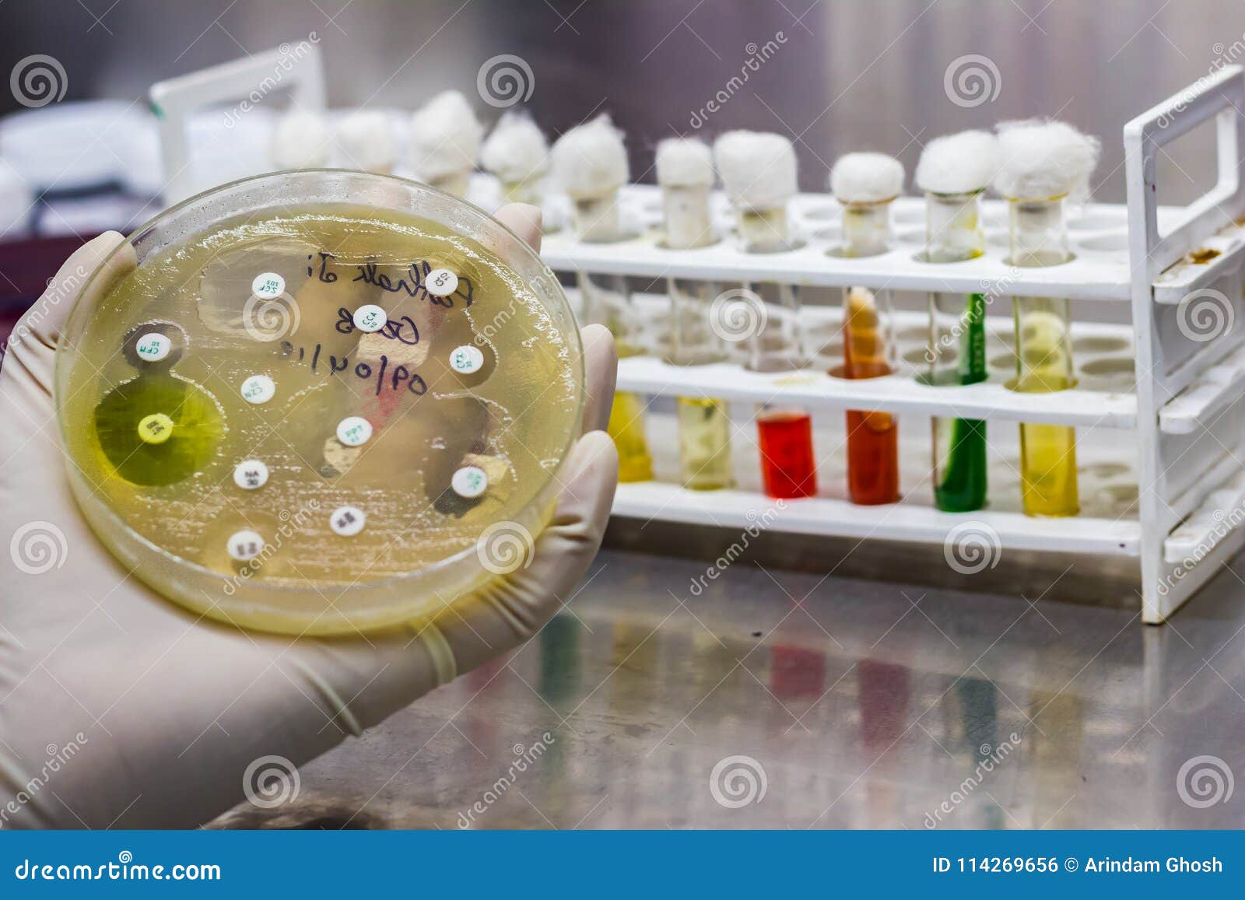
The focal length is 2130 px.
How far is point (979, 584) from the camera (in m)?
0.512
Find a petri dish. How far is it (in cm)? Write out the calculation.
Location: (317, 401)
Edges: (60, 420), (583, 383)
Apparent span = √((583 − 60)² + (420 − 383)²) = 524 px
Physical span ≈ 9.4 cm
Distance from the camera = focal length × physical span / apparent span = 2130 × 9.4 / 524 = 38.2 cm
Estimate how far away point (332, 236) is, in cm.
39.4
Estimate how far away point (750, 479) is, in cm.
54.8
